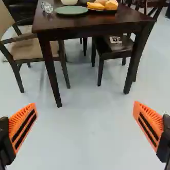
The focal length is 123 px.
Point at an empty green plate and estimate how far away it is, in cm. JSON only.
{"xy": [71, 10], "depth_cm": 92.0}
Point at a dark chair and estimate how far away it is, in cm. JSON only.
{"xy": [115, 46], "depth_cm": 114.7}
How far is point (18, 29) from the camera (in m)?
1.297
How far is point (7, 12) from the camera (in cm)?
109.4
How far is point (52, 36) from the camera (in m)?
0.700
